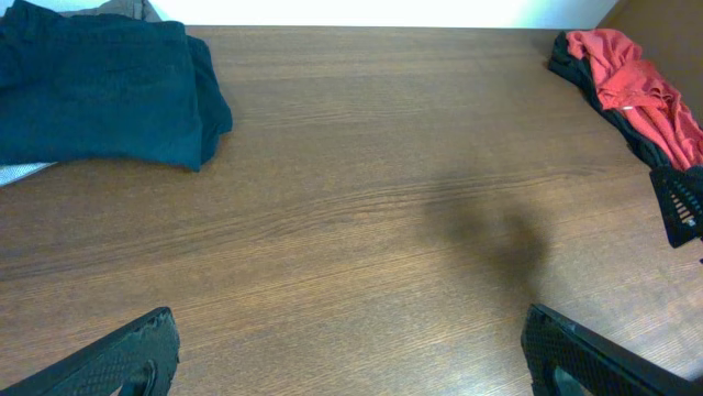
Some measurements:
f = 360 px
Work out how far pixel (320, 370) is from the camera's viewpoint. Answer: 14.1 inches
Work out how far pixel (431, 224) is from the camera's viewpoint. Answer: 19.1 inches
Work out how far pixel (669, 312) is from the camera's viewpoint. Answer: 19.5 inches
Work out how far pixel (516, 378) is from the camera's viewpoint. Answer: 15.7 inches
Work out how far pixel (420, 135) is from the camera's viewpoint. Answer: 22.7 inches
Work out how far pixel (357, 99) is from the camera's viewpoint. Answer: 23.2 inches
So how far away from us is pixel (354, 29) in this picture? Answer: 27.4 inches
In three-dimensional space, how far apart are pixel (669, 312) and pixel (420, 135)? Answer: 17.0 inches
